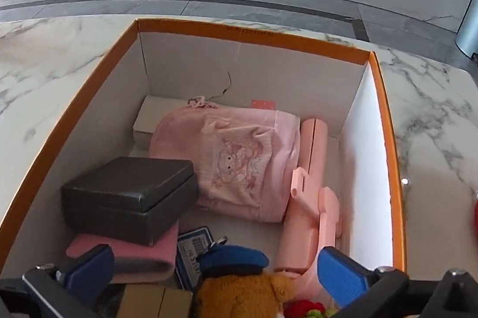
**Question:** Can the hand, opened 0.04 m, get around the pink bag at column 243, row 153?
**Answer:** no

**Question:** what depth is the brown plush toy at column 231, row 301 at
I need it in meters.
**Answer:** approx. 0.184 m

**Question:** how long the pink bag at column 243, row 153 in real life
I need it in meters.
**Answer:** approx. 0.118 m

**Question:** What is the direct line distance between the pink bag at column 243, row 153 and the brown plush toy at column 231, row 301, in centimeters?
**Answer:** approx. 11.5 cm

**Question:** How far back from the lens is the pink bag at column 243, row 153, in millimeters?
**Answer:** approx. 254 mm

